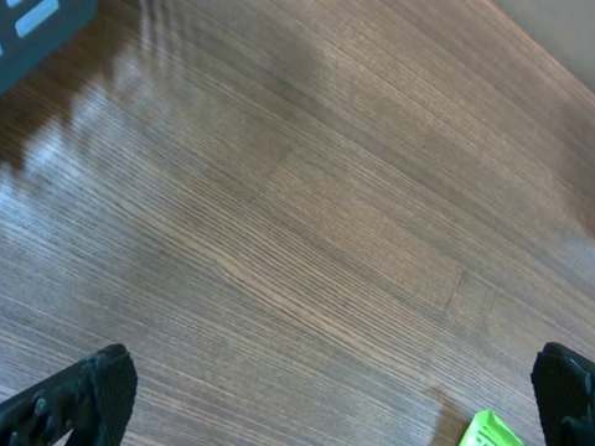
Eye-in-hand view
To grab the green packet, do I steer left or right?
A. right B. left
=> A
How far must the end effector move forward until its tips are level with the green packet?
A. 80mm B. 164mm C. 56mm D. 115mm
=> D
Vertical offset of the green packet w.r.t. gripper axis, gripper frame.
A. up 170mm B. down 170mm
=> B
